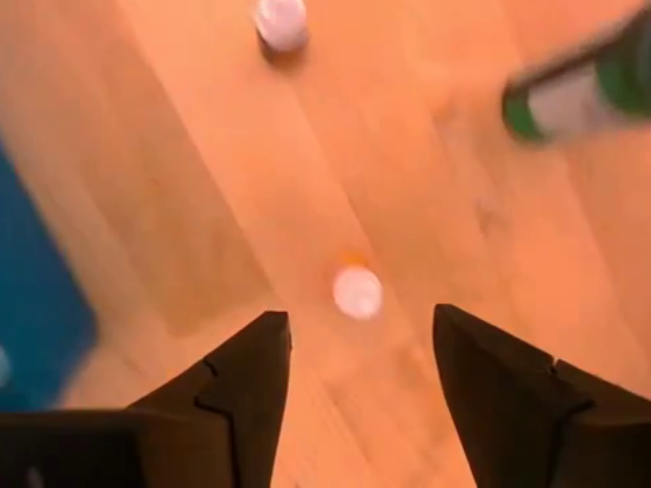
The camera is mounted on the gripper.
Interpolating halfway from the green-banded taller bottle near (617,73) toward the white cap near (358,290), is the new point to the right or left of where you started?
Left.
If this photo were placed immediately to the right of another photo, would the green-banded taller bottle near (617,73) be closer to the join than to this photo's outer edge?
No.
